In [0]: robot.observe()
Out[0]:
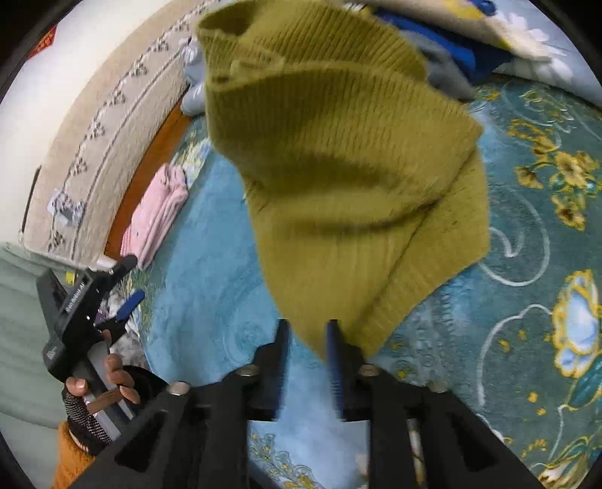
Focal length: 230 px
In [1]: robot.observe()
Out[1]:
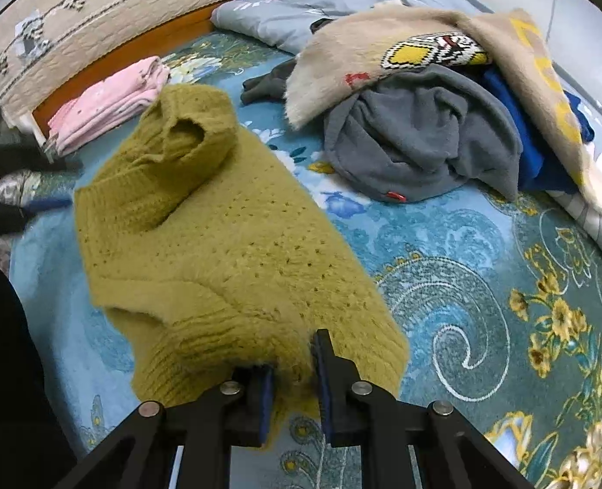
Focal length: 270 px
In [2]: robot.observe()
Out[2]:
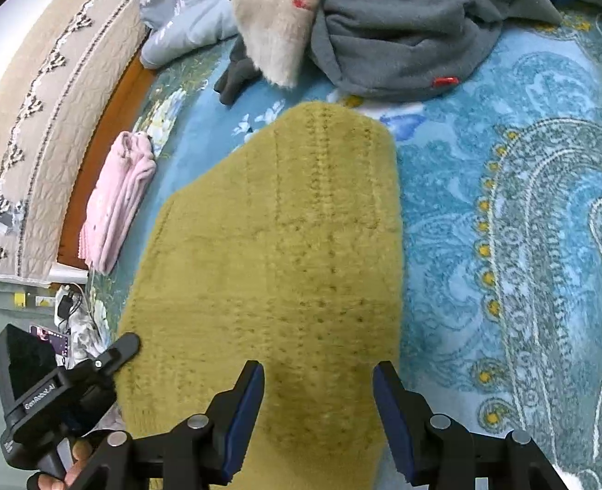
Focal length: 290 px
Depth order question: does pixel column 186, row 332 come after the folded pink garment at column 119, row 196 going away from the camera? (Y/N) N
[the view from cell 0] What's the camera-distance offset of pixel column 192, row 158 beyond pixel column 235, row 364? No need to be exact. 34 cm
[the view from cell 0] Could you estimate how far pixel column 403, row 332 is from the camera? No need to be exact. 18 cm
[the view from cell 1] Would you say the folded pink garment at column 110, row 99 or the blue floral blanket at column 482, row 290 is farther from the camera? The folded pink garment
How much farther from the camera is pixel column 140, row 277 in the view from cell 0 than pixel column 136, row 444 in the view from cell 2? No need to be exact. 59 cm
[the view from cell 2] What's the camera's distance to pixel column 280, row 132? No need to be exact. 17 cm
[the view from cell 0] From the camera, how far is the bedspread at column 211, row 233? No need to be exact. 42 cm
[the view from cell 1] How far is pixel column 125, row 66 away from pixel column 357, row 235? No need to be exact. 100 cm
